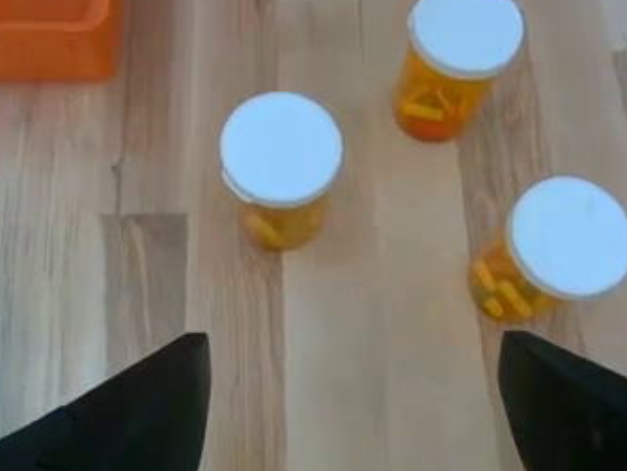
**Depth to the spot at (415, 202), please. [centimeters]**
The camera is 29.0 cm from the spot at (415, 202).

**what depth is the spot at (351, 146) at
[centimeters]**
Maybe 29.8 cm.

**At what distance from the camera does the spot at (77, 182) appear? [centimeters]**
It's about 28.5 cm away.

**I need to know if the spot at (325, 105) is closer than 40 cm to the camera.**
yes

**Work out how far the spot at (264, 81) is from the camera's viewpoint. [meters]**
About 0.308 m from the camera.

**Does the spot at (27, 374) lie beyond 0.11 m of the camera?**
yes

